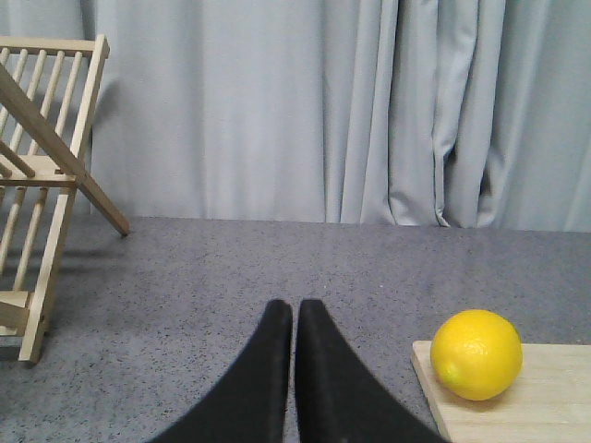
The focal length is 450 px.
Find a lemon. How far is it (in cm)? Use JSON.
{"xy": [476, 357], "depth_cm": 35.2}
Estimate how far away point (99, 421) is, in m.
0.363
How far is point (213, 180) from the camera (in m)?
0.728
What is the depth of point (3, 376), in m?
0.402
